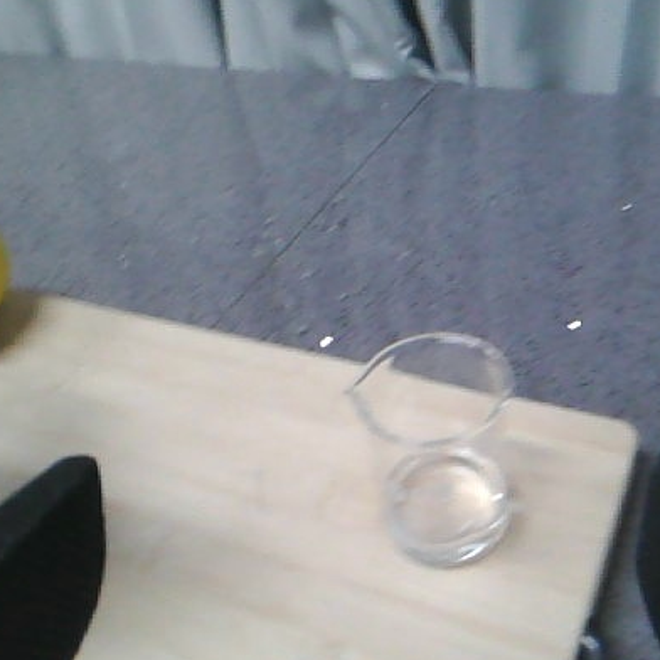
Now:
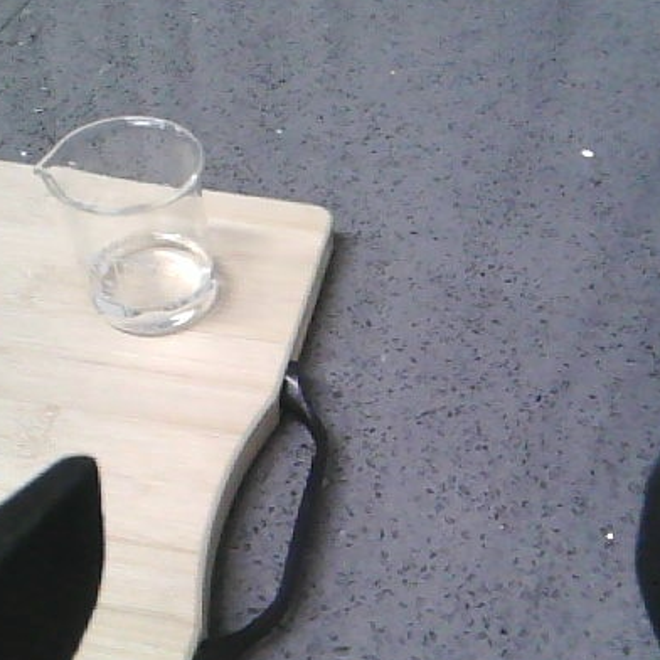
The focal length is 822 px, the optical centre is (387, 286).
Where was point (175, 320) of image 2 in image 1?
[466, 552]
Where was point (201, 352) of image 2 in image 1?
[490, 596]
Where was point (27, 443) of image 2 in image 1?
out of view
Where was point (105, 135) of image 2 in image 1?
[414, 352]
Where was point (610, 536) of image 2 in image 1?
out of view
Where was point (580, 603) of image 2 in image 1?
out of view
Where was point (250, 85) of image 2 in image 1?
[544, 272]
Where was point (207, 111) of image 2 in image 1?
[500, 301]
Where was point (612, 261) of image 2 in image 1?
out of view
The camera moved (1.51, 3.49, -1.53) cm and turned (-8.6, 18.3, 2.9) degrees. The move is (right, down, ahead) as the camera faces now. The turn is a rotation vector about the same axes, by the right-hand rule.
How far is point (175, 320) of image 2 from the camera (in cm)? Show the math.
Same point in image 1: (466, 552)
Lens distortion: small
Without the rotation = (466, 552) rotated by (8.6, -18.3, -2.9) degrees = (212, 426)
Shift in y = 426 - 320 = 106 px
Pixels from centre = 426 - 286 = 140 px
Depth = (focal length * move down - pixels from centre * move ahead) / shift = (822 * 3.49 - 140 * (-1.53)) / 106 = (2868.78 - (-214.2)) / 106 = 3082.98 / 106 = 29.1 cm
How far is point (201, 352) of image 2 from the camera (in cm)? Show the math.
Same point in image 1: (490, 596)
Lens distortion: small
Without the rotation = (490, 596) rotated by (8.6, -18.3, -2.9) degrees = (238, 464)
Shift in y = 464 - 352 = 112 px
Pixels from centre = 464 - 286 = 178 px
Depth = (focal length * move down - pixels from centre * move ahead) / shift = (822 * 3.49 - 178 * (-1.53)) / 112 = (2868.78 - (-272.34)) / 112 = 3141.12 / 112 = 28.0 cm
